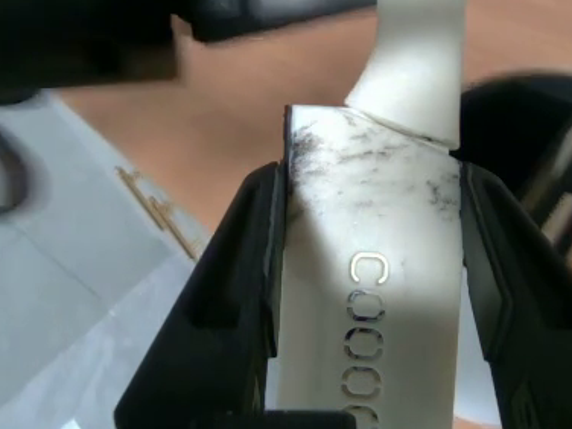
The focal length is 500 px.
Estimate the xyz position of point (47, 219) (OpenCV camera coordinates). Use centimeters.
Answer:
(-51.8, 1.0, 114.5)

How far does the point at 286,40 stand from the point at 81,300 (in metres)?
0.936

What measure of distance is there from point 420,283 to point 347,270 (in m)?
0.020

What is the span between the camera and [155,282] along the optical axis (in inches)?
58.96

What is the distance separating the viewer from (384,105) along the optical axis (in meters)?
0.138

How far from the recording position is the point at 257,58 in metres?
0.716

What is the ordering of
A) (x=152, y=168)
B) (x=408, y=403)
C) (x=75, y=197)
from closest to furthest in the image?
(x=408, y=403) → (x=152, y=168) → (x=75, y=197)

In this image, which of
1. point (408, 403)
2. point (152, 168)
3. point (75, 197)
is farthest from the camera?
point (75, 197)

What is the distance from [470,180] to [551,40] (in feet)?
2.015

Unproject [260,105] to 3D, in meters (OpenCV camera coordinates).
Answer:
(-0.031, -0.143, 0.652)

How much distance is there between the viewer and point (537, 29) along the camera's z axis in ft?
2.078

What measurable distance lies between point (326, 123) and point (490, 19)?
648 millimetres

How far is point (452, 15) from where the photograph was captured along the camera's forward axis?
13.7cm

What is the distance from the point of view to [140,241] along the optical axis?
1.366 metres

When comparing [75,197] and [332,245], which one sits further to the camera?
[75,197]

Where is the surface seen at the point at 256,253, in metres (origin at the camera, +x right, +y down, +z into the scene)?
(-0.006, 0.008, 0.108)

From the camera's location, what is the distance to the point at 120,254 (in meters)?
1.340

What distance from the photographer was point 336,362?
133 mm

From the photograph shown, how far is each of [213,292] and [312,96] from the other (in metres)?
0.567

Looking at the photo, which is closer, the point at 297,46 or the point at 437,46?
the point at 437,46

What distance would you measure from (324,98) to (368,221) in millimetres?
521

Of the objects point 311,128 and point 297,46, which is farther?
point 297,46

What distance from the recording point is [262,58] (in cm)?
71.4
